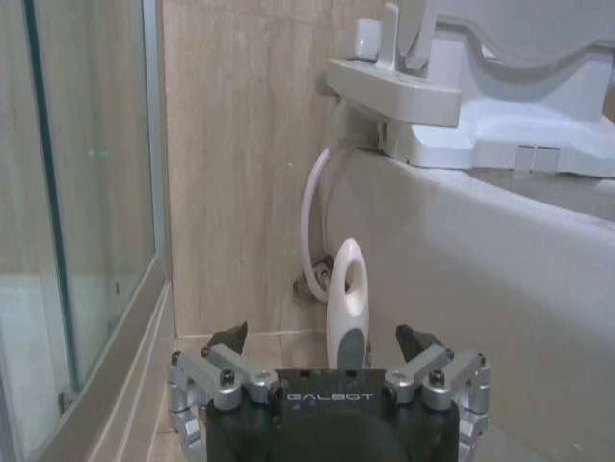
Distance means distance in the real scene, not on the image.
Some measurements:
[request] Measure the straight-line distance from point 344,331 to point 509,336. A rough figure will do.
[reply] Close to 21 centimeters.
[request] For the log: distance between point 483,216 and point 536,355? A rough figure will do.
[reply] That's roughly 11 centimeters.
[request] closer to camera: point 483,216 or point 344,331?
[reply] Point 344,331 is in front.
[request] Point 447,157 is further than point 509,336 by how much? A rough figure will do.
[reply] Depth difference is 12 centimeters.
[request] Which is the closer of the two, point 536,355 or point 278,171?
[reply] I'd say point 536,355.
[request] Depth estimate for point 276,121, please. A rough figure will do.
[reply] That's 74 centimeters.
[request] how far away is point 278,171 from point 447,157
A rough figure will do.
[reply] Close to 44 centimeters.
